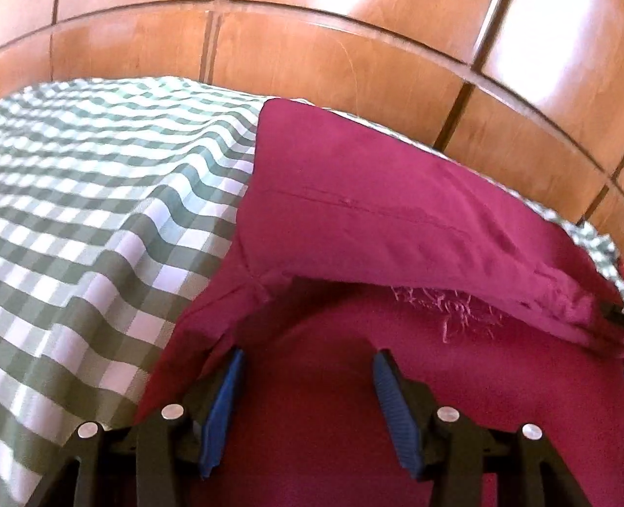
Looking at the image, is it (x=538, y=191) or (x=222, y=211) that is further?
(x=538, y=191)

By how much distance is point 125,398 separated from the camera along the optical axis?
0.08 m

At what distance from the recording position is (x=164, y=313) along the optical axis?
114 mm

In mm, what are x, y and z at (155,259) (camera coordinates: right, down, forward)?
(-76, 1, 133)

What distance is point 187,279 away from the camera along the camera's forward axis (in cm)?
13.1

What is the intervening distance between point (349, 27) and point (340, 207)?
1.192 feet

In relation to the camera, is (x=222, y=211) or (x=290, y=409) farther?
(x=222, y=211)

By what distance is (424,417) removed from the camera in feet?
0.23

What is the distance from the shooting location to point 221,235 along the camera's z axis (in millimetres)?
157

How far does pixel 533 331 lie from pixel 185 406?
186 millimetres

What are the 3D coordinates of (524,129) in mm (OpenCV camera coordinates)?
(349, -215, 376)

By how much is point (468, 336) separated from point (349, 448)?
0.273 feet

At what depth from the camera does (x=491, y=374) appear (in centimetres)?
11.8

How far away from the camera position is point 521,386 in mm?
114

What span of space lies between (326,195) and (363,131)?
0.08 meters

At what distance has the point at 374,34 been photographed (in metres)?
0.34

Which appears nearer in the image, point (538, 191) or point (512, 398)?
point (512, 398)

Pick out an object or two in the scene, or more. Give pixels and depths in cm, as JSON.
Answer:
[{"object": "wooden panels", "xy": [308, 54], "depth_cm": 37.1}]
